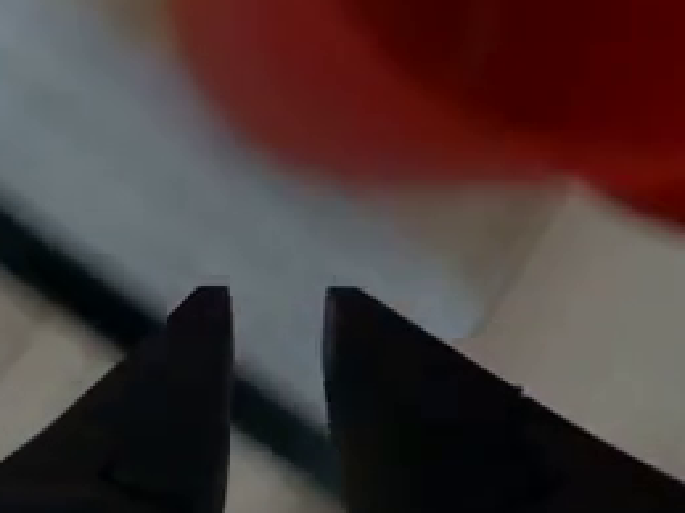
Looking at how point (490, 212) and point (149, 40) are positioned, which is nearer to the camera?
point (149, 40)

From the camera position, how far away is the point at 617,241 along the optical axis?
14.67 inches

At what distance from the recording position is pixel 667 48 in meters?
0.14

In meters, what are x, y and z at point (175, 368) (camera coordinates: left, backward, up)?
(0.016, -0.079, -0.010)

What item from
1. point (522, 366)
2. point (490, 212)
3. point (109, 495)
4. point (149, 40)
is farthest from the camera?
point (522, 366)

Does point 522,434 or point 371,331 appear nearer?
point 522,434

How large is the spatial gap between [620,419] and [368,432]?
309mm

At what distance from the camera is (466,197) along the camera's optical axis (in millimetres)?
191

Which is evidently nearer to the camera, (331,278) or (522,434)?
(522,434)

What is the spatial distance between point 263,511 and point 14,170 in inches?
8.07

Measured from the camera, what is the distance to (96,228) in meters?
0.17

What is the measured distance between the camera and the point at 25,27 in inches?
6.45

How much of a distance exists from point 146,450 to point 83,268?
112 millimetres

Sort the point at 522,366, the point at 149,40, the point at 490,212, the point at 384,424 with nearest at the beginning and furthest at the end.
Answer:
the point at 384,424
the point at 149,40
the point at 490,212
the point at 522,366

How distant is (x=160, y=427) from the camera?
0.223 ft

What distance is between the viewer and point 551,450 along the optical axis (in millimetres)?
69

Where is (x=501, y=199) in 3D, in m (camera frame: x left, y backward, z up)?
(-0.034, -0.193, 0.013)

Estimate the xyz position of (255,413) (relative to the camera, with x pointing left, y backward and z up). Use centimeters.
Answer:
(1.8, -17.4, -3.1)

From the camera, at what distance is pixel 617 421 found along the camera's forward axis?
375 mm

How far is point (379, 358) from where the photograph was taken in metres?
0.09

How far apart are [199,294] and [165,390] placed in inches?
1.06

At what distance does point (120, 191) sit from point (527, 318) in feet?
0.75

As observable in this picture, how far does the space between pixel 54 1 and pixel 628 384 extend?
0.29 metres
